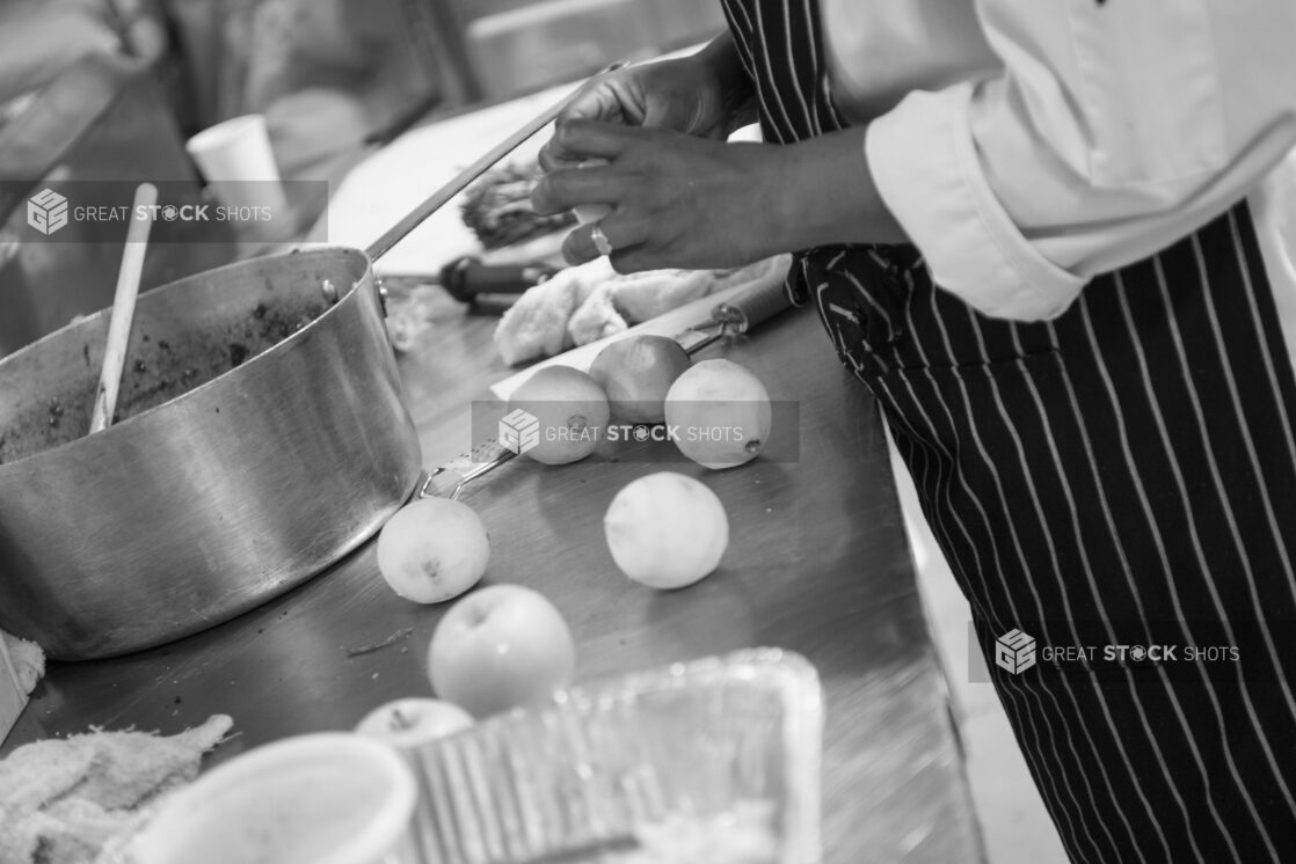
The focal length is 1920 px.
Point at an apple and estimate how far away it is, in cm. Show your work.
Pixel: (501, 651)
Edge pixels: (428, 668), (570, 632)
Size in pixels = sqrt((570 - 428)^2 + (668 - 632)^2) = 146 px
True size ≈ 6.8 cm
Depth = focal length * true size / size in pixels = 1920 * 6.8 / 146 = 89.4 cm
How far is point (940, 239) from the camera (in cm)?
89.0
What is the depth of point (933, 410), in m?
1.02
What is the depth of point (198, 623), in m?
1.08
